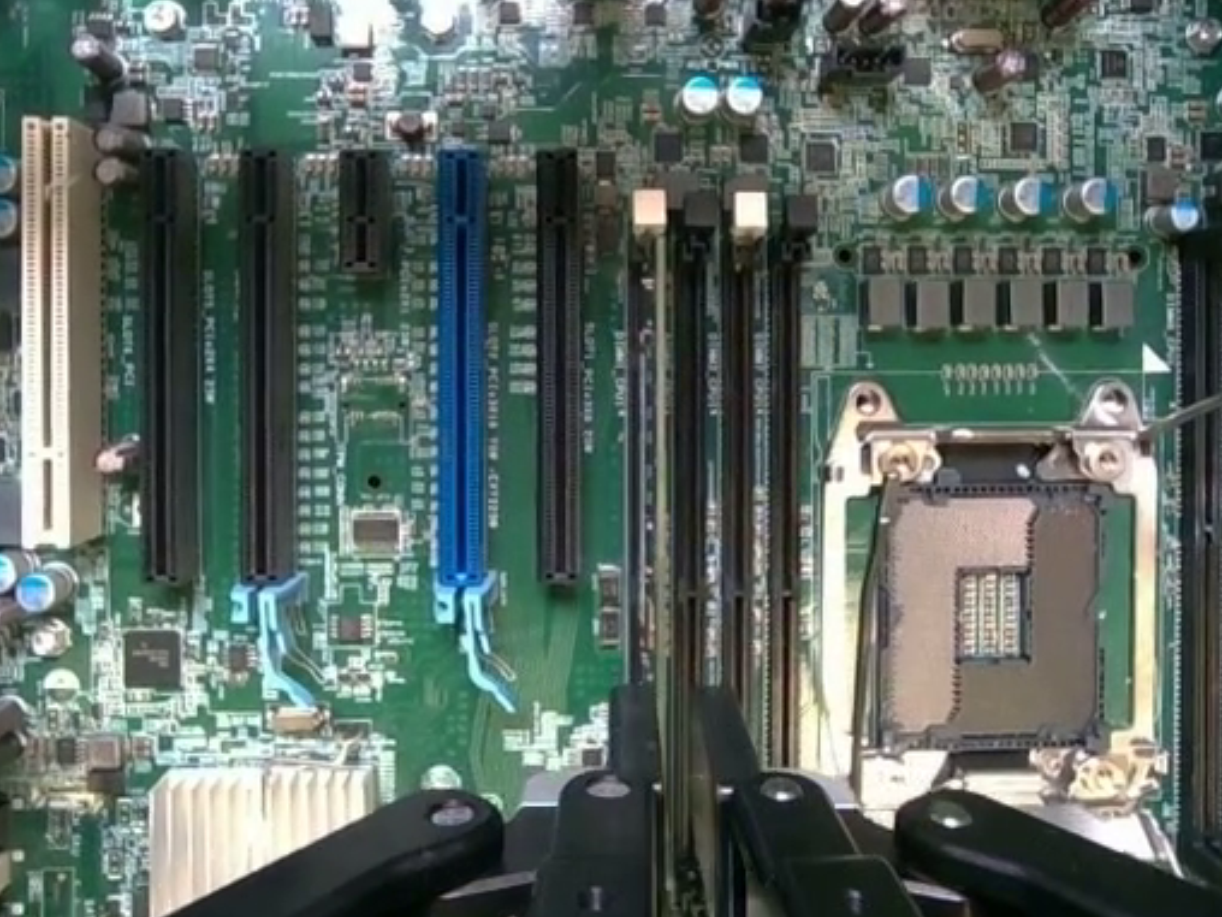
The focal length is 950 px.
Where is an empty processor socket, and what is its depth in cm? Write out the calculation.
Pixel: (1001, 605)
Edge pixels: (987, 487), (987, 749)
Size in the image = 749 - 487 = 262 px
Actual size ≈ 5.8 cm
Distance from the camera = focal length · actual size / size in the image = 950 · 5.8 / 262 = 21.0 cm
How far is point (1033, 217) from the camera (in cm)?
21.0
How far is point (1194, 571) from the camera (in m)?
0.21
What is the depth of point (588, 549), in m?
0.21
